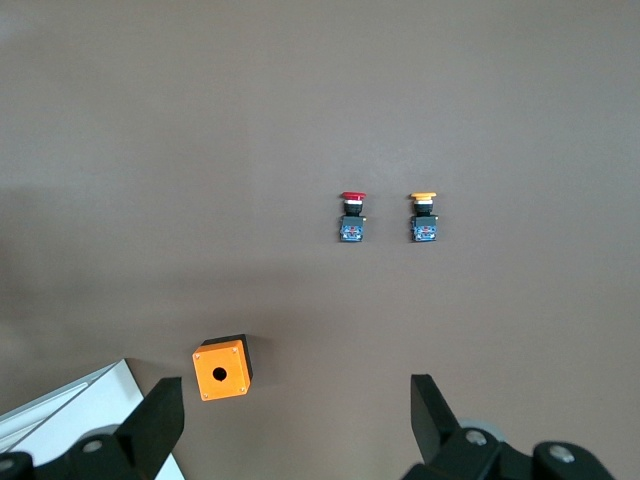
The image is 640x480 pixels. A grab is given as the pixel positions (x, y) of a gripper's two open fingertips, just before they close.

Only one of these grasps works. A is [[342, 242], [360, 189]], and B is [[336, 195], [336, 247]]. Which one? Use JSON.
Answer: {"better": "A", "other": "slips"}

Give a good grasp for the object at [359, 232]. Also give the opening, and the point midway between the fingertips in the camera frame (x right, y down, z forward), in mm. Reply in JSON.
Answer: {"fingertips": [[336, 215], [368, 217]], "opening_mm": 51, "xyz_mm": [48, -40, 624]}

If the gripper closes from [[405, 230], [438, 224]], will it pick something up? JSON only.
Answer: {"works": true}

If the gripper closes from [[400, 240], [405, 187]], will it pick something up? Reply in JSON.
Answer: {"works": false, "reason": "misses"}

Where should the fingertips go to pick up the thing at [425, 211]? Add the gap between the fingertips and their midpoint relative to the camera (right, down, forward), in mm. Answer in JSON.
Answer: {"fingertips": [[404, 216], [438, 216]], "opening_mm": 56, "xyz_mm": [160, -40, 624]}

